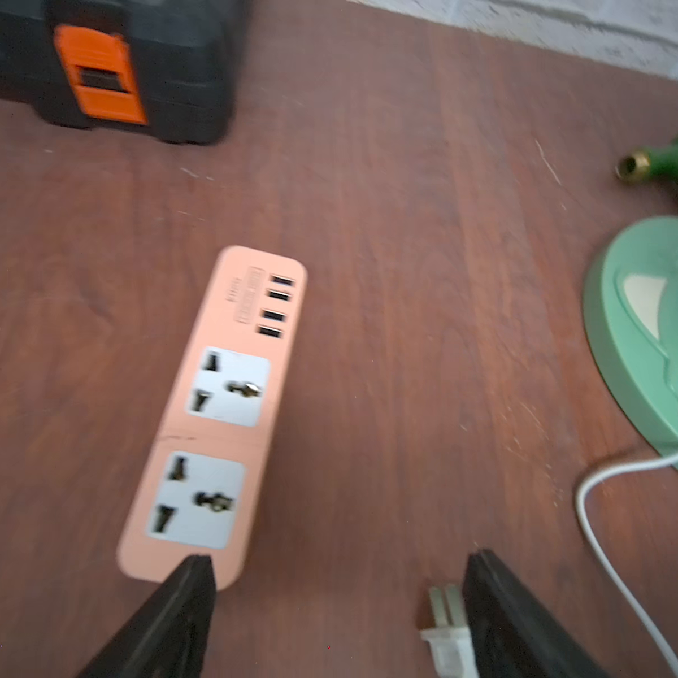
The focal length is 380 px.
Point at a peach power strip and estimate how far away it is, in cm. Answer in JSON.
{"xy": [218, 411], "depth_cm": 17.9}
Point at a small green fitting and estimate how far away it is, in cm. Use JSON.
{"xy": [676, 170], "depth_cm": 34.1}
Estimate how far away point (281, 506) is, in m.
0.193
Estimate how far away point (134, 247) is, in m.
0.235
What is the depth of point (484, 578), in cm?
8.8
